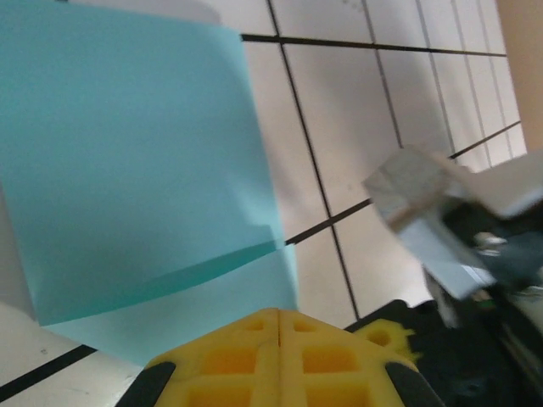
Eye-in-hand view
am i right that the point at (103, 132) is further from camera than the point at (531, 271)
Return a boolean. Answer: True
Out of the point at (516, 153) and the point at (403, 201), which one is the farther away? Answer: The point at (516, 153).
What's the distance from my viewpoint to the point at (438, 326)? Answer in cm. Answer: 13.0 cm.
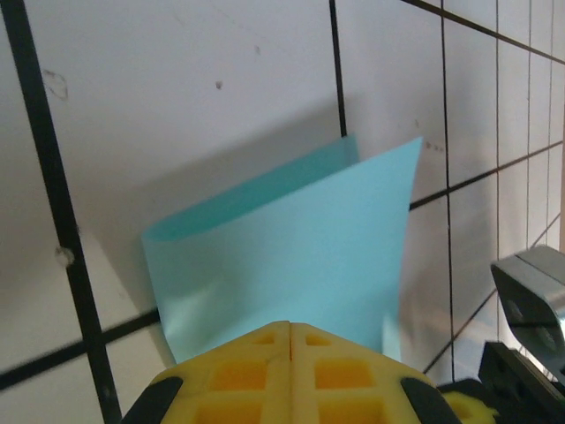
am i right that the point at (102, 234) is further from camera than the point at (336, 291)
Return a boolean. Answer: False
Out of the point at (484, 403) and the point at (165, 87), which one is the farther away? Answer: The point at (484, 403).
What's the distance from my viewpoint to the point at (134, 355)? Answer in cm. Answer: 8.5 cm.
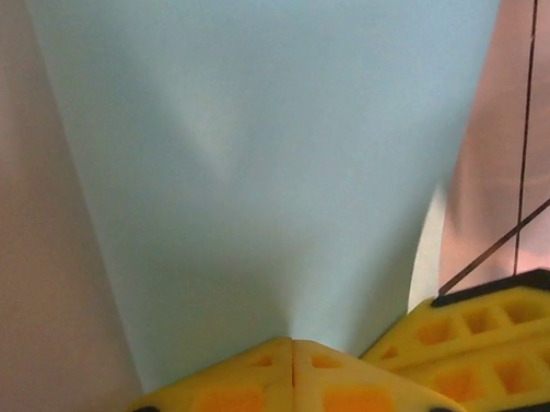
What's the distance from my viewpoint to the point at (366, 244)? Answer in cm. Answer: 11.3 cm.
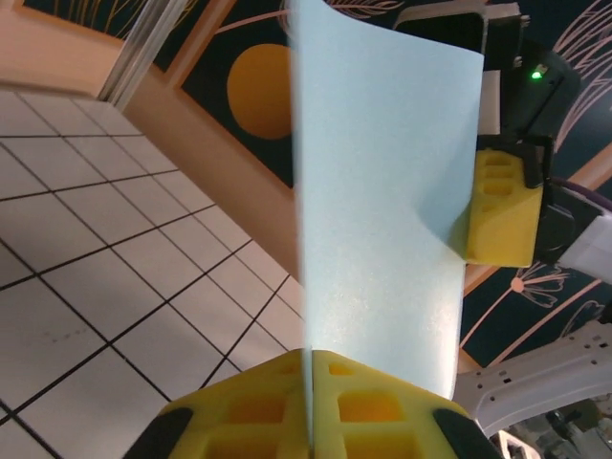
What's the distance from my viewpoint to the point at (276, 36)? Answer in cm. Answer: 71.0 cm.
